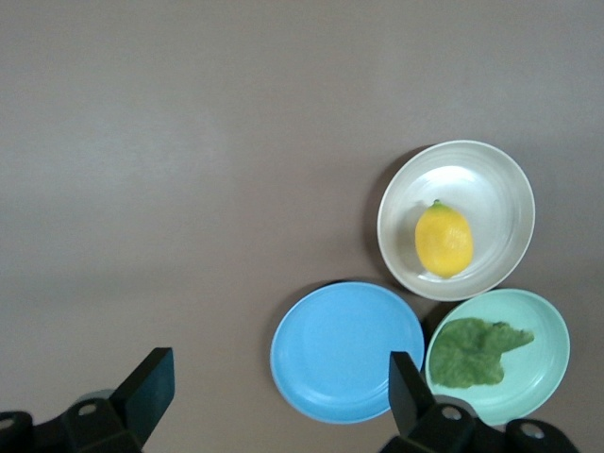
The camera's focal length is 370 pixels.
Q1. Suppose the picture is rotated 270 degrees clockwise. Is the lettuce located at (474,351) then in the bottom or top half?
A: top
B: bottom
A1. A

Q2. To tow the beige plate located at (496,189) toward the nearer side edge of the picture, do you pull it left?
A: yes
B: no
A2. B

